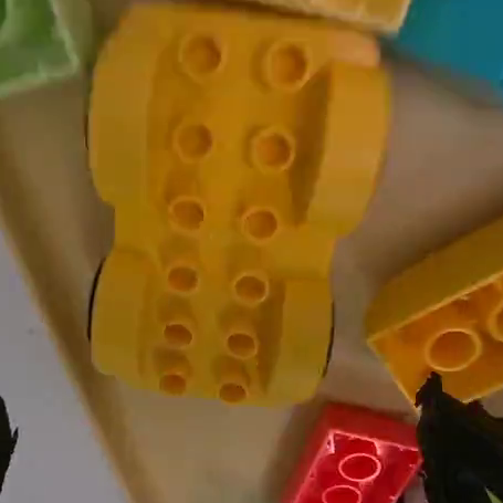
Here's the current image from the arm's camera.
<question>Scanning sideways across the image, starting from which edge, right or left, would the red block at (362, 458) turn up later?</question>
<answer>left</answer>
<question>If the arm reached for the image centre instead of the red block at (362, 458), which way would it need to shift to reach the red block at (362, 458), right or left?</question>
<answer>right</answer>
<question>Flicking between left and right images of a stereo camera here, which would appear to jump more: the red block at (362, 458) or the orange-yellow block at (239, 124)?</question>
<answer>the orange-yellow block</answer>
